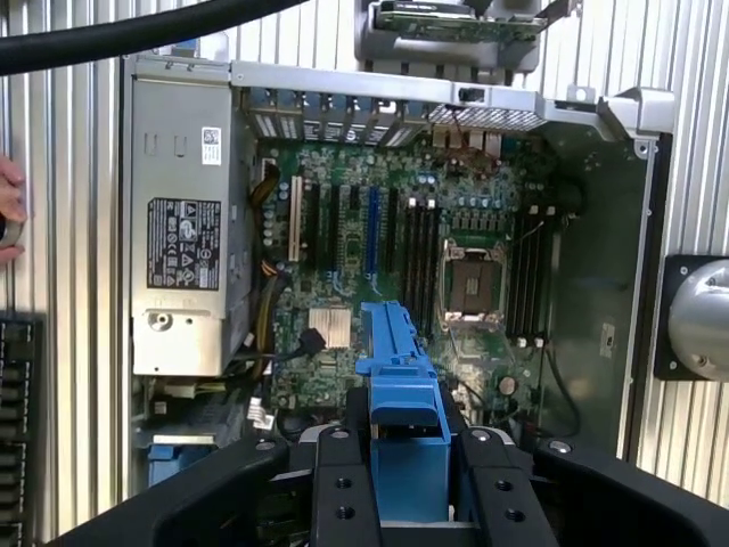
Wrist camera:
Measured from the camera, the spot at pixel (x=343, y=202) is 47.6 cm away.
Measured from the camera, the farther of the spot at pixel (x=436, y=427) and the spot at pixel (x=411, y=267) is the spot at pixel (x=411, y=267).
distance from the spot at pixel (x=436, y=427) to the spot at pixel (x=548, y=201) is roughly 44.5 cm
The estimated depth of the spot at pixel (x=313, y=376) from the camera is 49.3 cm.
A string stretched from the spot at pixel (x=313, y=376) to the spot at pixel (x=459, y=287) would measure 18.9 cm.
